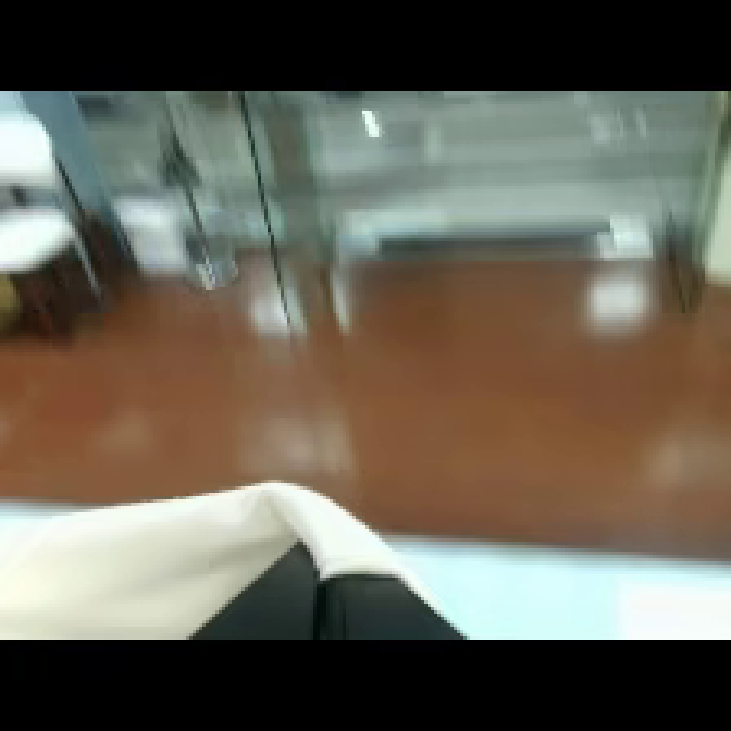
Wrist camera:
<question>is the camera less than 400 mm away from point 468,579
True or false?</question>
<answer>false</answer>
<question>Work out whether point 523,585 or point 256,611 is the more distant one. Use a full sentence.</question>
<answer>In this photo, of point 523,585 and point 256,611, the more distant one is point 523,585.</answer>
<question>Quick one: depth of point 585,569? Roughly is fine. Use a full sentence.</question>
<answer>Measured from the camera, point 585,569 is 815 mm away.</answer>
<question>Camera-to-point 386,605 range? Roughly is fine. Use a full sentence.</question>
<answer>Looking through the camera, point 386,605 is about 145 mm away.</answer>
<question>If you measured straight from point 585,569 to point 256,611 with a ruler, what would you get? Roughly is fine. Use a full sentence.</question>
<answer>Point 585,569 and point 256,611 are 751 mm apart.</answer>
<question>Please report the distance between the lens and point 540,611. Roughly is fine. Use a full sentence.</question>
<answer>The scene depth at point 540,611 is 781 mm.</answer>
<question>Depth to point 624,595, please. Roughly is fine. Use a full sentence.</question>
<answer>From the viewpoint of this photo, point 624,595 is 783 mm away.</answer>
